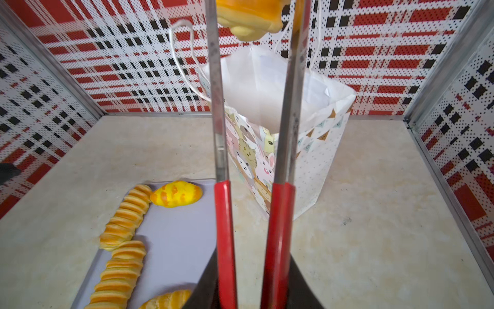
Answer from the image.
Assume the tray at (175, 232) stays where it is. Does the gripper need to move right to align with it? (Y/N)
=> N.
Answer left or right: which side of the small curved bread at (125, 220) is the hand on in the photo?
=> Right.
